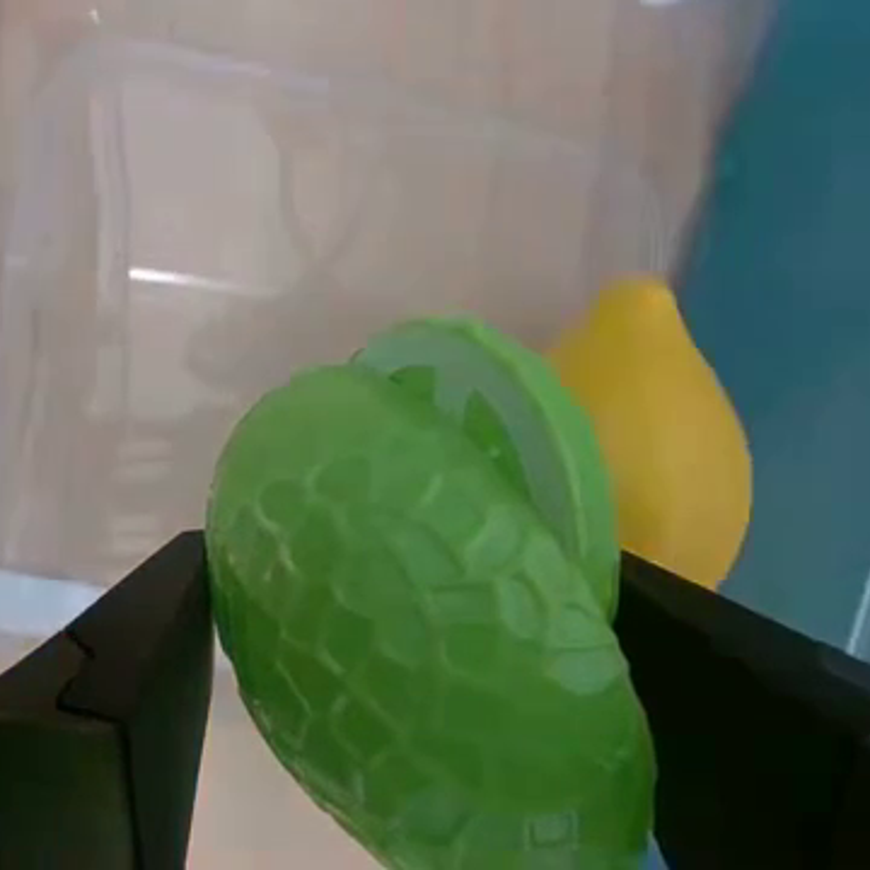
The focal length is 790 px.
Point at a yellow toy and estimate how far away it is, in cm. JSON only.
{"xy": [660, 448], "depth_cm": 11.6}
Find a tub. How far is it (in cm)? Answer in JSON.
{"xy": [281, 267], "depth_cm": 14.9}
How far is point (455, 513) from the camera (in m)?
0.08
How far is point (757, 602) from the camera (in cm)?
15.7
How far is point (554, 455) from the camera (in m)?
0.09
